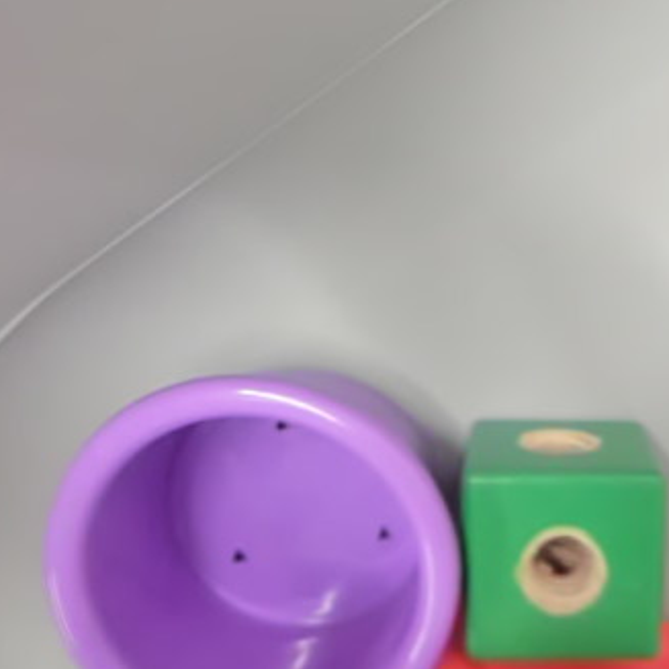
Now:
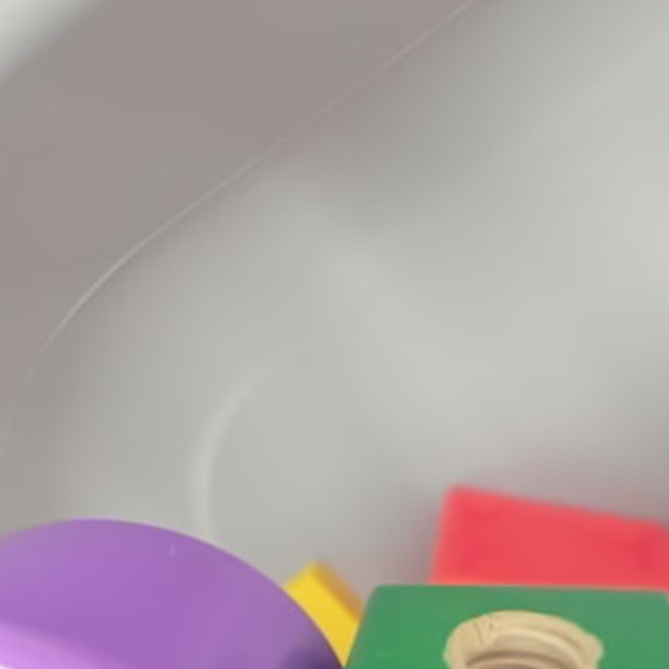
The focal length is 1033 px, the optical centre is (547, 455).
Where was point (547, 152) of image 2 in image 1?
[599, 160]
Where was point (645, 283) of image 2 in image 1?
out of view
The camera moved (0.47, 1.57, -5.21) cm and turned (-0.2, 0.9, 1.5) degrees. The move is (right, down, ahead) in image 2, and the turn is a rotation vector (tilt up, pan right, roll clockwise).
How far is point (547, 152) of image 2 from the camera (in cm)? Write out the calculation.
In image 1: (599, 160)
Lens distortion: small
With the camera's turn undone = (599, 160) rotated by (0.2, -0.9, -1.5) degrees = (575, 155)
Parallax in x = 575 - 547 = 28 px
Pixels from centre = 575 - 547 = 28 px
Depth = (focal length * move right - pixels from centre * move ahead) / parallax = (1033 * 0.47 - 28 * (-5.21)) / 28 = (485.51 - (-145.88)) / 28 = 631.39 / 28 = 22.5 cm
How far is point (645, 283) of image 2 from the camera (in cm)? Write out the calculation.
In image 1: out of view, so can't triangulate
Depth by eye ~ 23.5 cm
